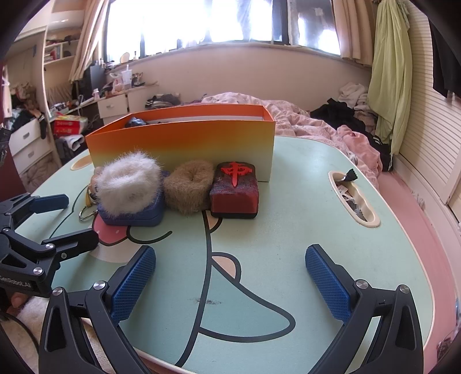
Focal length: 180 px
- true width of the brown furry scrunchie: 4.0 cm
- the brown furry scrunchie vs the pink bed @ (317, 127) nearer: the brown furry scrunchie
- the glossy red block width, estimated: 3.7 cm
